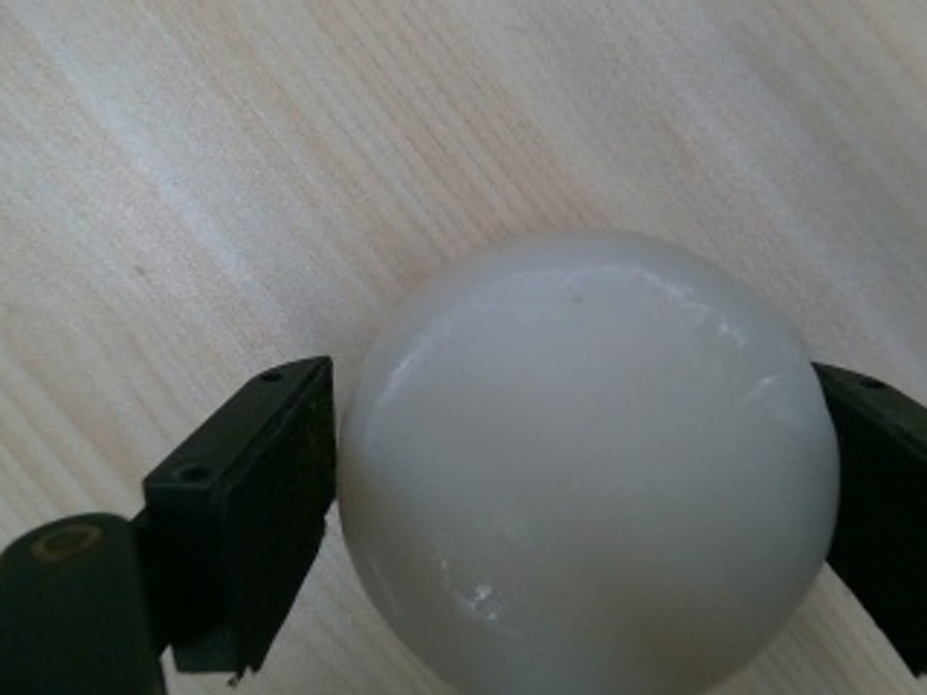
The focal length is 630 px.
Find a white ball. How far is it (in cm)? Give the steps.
Pixel: (589, 467)
Edge pixels: (343, 463), (835, 463)
Span in the image = 835 − 343 = 492 px
Physical span ≈ 6.0 cm
Depth = focal length × physical span / span in the image = 630 × 6.0 / 492 = 7.7 cm
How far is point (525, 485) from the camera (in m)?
0.072
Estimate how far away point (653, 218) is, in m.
0.108
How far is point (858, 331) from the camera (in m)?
0.109
